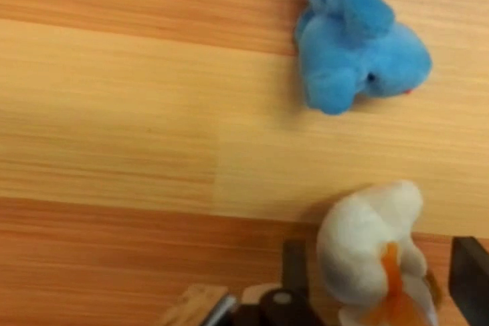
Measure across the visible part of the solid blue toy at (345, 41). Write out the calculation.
Physical size ≈ 3.8 cm
Edges: (297, 47), (415, 33)
Apparent size = √((415 - 297)² + (47 - 33)²) = 119 px
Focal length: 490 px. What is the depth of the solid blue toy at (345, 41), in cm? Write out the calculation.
Distance = focal length × physical size / apparent size = 490 × 3.8 / 119 = 15.6 cm
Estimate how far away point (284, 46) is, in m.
0.18
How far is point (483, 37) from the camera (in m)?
0.19
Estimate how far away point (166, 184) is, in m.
0.19
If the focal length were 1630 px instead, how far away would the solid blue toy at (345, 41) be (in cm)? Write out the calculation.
Distance = focal length × physical size / apparent size = 1630 × 3.8 / 119 = 52.1 cm
